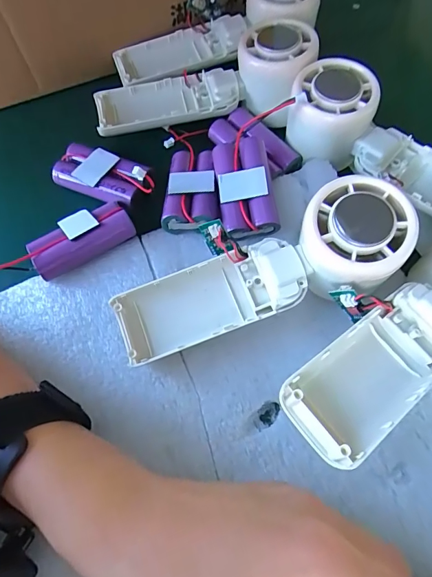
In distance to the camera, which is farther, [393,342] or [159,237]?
[159,237]

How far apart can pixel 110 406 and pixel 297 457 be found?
4.09 inches

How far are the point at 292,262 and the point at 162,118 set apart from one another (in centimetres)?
15.4

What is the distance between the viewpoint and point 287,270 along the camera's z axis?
0.223m

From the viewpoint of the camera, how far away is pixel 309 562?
13.6 centimetres

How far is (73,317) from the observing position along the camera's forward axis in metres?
0.248

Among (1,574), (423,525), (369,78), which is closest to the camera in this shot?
(1,574)

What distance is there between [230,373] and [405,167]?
0.179 meters

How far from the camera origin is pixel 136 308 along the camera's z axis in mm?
236

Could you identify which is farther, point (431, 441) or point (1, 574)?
point (431, 441)

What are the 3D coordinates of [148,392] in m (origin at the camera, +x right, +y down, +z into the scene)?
(-0.038, 0.058, 0.229)

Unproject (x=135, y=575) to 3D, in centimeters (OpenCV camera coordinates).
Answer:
(-2.7, 9.8, 13.9)

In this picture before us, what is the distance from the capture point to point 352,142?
0.900ft

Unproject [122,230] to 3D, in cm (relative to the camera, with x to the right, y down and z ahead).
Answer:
(-6.1, -3.8, 26.6)

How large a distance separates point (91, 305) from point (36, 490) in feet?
0.385

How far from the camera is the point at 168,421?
223 millimetres

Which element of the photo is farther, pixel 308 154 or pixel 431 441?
pixel 308 154

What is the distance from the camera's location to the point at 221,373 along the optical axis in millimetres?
233

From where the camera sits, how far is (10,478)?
15.8 centimetres

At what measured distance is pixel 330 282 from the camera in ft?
0.718

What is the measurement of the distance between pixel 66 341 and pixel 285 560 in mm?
167

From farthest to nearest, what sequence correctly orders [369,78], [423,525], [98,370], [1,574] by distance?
[369,78]
[98,370]
[423,525]
[1,574]

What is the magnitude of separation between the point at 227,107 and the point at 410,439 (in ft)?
0.815
